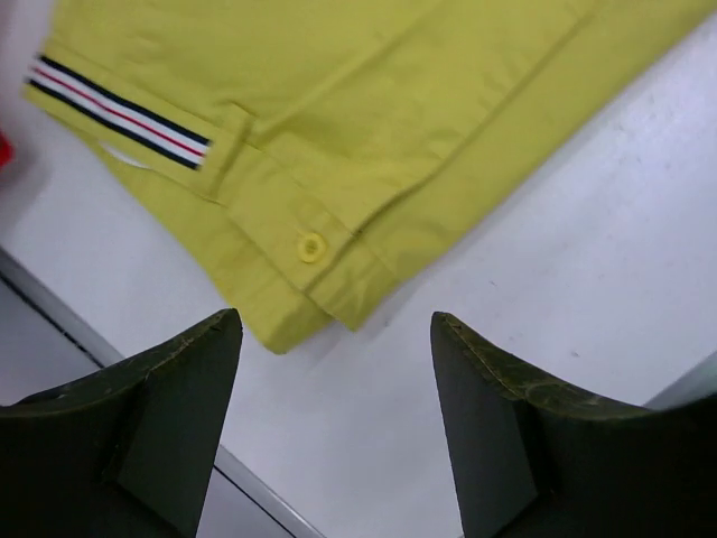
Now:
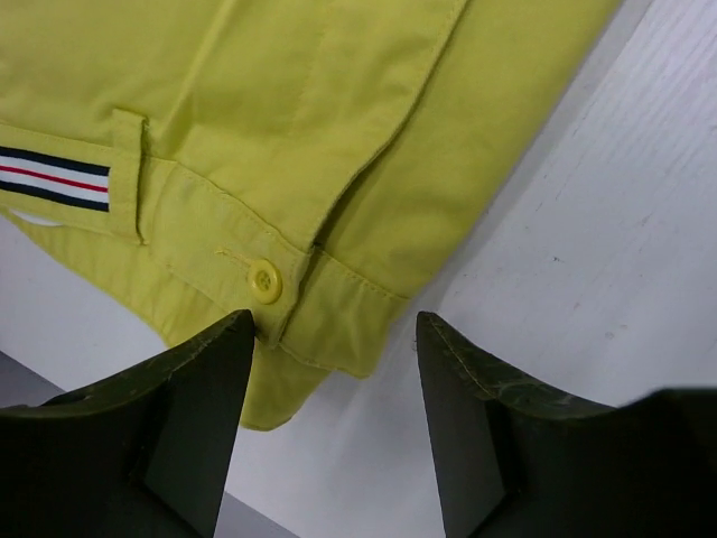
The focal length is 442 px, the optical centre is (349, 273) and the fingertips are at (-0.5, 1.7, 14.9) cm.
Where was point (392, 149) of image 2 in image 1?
[420, 188]
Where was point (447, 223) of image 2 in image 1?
[437, 242]
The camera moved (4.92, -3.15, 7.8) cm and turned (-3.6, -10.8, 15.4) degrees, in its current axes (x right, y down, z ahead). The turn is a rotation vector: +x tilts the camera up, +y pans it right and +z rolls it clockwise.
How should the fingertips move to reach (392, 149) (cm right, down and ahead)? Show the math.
Match in image 1: (420, 188)
Lens distortion: small
With the camera's turn undone = (420, 188) rotated by (3.6, 10.8, -15.4) degrees = (479, 126)
Parallax in x = 479 - 392 = 87 px
Pixels from centre = 479 - 349 = 130 px
Depth = (focal length * move right - pixels from centre * move ahead) / parallax = (442 * 4.92 - 130 * 7.8) / 87 = (2174.64 - 1014) / 87 = 1160.64 / 87 = 13.3 cm
Right of the camera = (x - centre x) * depth / focal length = (392 - 349) * 13.3 / 442 = 1.3 cm
Down from the camera = (y - centre y) * depth / focal length = (149 - 273) * 13.3 / 442 = -3.7 cm
From the fingertips = (right, down, depth) - fingertips = (1.3, -3.7, 13.3) - (-0.5, 1.7, 14.9) = (1.8, -5.4, -1.6) cm
Between the fingers? no
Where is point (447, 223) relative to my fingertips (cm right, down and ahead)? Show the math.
Match in image 1: (437, 242)
Lens distortion: small
With the camera's turn undone = (437, 242) rotated by (3.6, 10.8, -15.4) degrees = (512, 176)
Parallax in x = 512 - 447 = 65 px
Pixels from centre = 512 - 349 = 163 px
Depth = (focal length * move right - pixels from centre * move ahead) / parallax = (442 * 4.92 - 163 * 7.8) / 65 = (2174.64 - 1271.4) / 65 = 903.24 / 65 = 13.9 cm
Right of the camera = (x - centre x) * depth / focal length = (447 - 349) * 13.9 / 442 = 3.1 cm
Down from the camera = (y - centre y) * depth / focal length = (223 - 273) * 13.9 / 442 = -1.6 cm
From the fingertips = (right, down, depth) - fingertips = (3.1, -1.6, 13.9) - (-0.5, 1.7, 14.9) = (3.6, -3.3, -1.0) cm
Between the fingers? no
